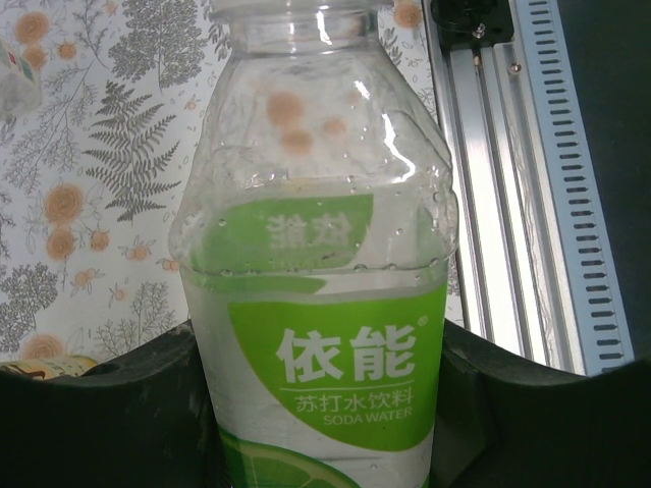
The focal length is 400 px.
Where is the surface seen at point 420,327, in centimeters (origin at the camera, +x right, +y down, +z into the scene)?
(1.7, 1.5, 7.3)

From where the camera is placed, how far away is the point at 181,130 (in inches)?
15.61

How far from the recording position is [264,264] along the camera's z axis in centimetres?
6.7

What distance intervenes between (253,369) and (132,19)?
0.486m

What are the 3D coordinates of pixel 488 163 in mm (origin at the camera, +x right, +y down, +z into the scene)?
(151, -74, 370)

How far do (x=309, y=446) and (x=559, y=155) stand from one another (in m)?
0.381

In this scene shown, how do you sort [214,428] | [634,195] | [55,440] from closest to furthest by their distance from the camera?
[55,440]
[214,428]
[634,195]

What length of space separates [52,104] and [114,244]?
6.87 inches

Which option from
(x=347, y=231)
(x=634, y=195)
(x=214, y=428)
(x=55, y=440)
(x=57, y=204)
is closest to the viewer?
(x=55, y=440)

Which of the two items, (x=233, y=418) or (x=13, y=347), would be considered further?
(x=13, y=347)

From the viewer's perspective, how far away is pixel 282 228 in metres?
0.067

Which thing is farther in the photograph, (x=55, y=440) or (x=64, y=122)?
(x=64, y=122)

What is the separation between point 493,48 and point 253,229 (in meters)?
0.416

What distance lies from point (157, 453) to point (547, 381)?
0.067m

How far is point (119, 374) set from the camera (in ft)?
0.230

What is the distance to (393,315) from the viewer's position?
0.069 meters

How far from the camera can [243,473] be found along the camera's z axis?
88 millimetres

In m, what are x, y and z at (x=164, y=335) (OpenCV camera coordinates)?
(-0.038, 0.021, 0.093)

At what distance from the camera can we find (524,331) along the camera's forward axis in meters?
0.336

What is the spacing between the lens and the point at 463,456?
7.5 cm

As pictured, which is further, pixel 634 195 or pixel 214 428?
pixel 634 195

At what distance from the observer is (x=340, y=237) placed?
67mm

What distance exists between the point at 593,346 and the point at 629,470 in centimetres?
35.3
